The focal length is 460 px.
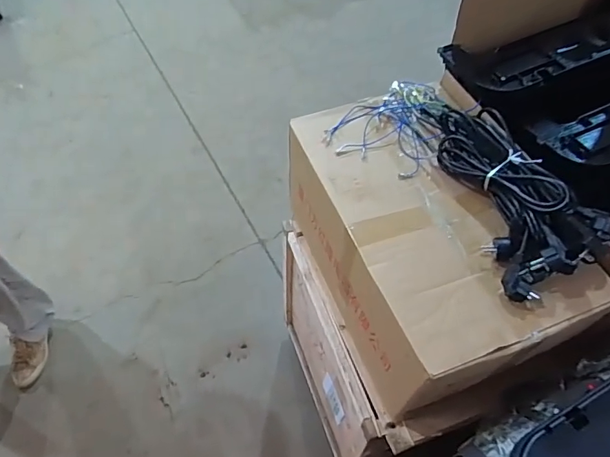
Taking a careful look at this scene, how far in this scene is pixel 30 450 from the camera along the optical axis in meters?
1.397

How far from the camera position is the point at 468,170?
2.716 ft

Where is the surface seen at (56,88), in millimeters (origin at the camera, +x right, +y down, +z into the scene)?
(-1327, -751, 2412)

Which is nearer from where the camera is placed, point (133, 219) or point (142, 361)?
point (142, 361)

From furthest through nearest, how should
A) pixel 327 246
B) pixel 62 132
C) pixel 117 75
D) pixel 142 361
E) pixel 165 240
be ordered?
pixel 117 75 > pixel 62 132 > pixel 165 240 > pixel 142 361 > pixel 327 246

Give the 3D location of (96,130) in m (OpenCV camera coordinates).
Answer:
(-1.017, -0.481, 2.211)

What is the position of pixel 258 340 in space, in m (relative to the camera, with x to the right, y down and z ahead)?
(-0.162, 0.393, 1.605)

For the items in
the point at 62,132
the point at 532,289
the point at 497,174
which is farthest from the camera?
the point at 62,132

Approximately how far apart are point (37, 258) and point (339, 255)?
1432mm

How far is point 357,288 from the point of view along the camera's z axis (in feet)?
2.665

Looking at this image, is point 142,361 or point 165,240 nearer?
point 142,361

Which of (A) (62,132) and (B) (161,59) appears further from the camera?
(B) (161,59)

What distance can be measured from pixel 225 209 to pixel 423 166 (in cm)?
122.4

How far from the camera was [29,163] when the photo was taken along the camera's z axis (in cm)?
200.2

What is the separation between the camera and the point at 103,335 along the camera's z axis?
1.611m

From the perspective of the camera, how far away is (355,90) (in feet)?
7.820

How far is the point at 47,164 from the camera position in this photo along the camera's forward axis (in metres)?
2.028

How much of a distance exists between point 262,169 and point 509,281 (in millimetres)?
1512

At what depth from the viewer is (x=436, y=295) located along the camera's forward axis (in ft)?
2.261

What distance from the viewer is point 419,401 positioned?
69.3 cm

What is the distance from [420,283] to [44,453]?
135.1cm

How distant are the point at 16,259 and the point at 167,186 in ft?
2.179

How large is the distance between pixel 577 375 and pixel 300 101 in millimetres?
1921
